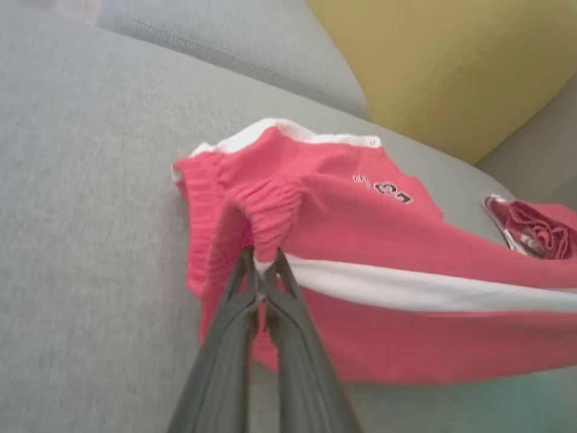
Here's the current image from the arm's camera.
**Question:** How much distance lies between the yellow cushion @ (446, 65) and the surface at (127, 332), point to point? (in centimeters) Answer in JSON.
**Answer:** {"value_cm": 70.2}

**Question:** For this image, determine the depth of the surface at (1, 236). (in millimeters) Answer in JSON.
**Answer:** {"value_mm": 134}

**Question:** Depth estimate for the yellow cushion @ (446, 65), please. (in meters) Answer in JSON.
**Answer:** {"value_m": 0.605}

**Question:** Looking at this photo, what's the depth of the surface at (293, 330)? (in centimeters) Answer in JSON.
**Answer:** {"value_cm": 7.0}

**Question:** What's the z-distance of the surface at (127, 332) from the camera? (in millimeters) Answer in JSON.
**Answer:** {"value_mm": 139}

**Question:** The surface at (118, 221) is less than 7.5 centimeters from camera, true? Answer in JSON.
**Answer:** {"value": false}

